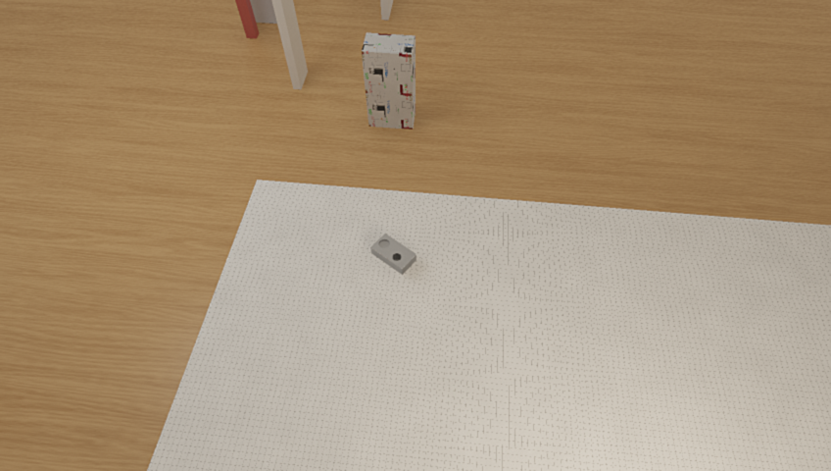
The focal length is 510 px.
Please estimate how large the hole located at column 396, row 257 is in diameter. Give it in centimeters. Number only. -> 2
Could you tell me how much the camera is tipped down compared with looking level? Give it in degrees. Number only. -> 55
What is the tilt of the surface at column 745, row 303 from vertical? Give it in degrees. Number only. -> 90
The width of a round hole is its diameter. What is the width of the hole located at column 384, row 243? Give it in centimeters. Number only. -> 2
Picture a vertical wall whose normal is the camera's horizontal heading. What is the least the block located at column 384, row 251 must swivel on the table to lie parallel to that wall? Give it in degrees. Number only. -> 39
